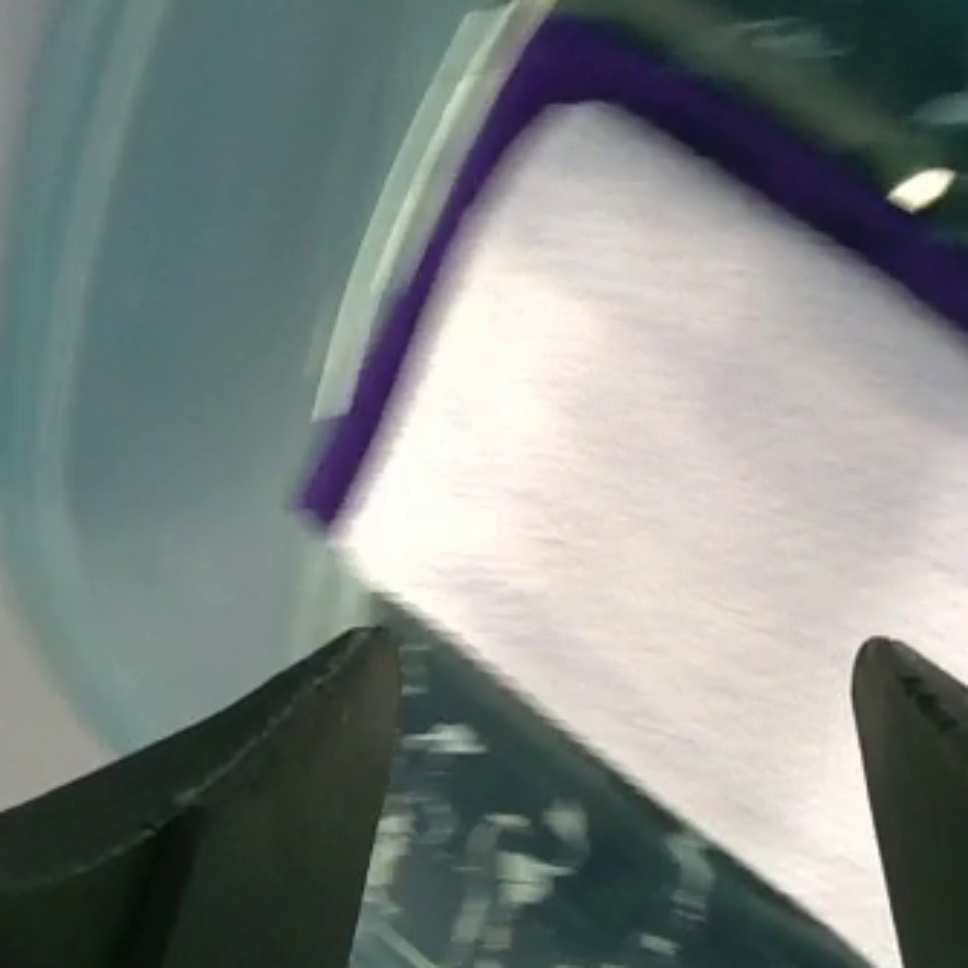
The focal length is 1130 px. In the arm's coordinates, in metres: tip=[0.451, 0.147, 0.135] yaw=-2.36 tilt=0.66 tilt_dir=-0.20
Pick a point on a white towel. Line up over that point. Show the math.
White towel: at (683, 463)
Spot straight below the gripper: (789, 503)
Error right in the image ≈ -0.022 m
Error up in the image ≈ 0.005 m
Image right, in the arm's axes = (cos(yaw), sin(yaw)) = (cos(-2.36), sin(-2.36)) = (-0.710, -0.704)
Image up, in the arm's axes = (-sin(yaw), cos(yaw)) = (0.704, -0.710)
Move = error right × image right + error up × image up = -0.022 × (-0.710, -0.704) + 0.005 × (0.704, -0.710) = (0.019, 0.012) m
Goal = tip + move = (0.451, 0.147) + (0.019, 0.012) = (0.470, 0.159) m
Length of the move = √(0.019² + 0.012²) = 0.022 m
Lined up before moving (within 0.02 m)? 0.022 ≥ 0.02, so no
